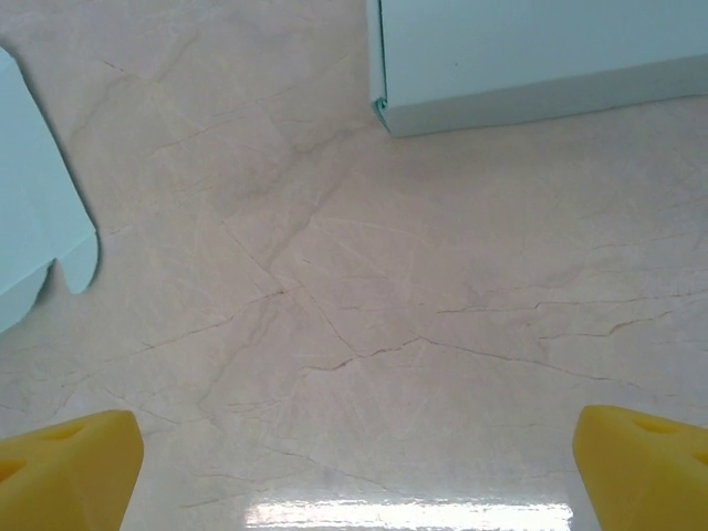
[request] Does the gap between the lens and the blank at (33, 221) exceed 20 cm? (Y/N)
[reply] Y.
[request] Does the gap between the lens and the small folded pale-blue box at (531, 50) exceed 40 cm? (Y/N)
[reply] N.
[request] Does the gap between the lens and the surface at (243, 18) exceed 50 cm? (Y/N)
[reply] N.
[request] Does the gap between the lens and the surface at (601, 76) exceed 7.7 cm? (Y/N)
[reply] Y.
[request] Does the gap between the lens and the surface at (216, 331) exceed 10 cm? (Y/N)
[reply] Y.
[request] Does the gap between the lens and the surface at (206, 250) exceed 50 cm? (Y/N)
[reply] N.
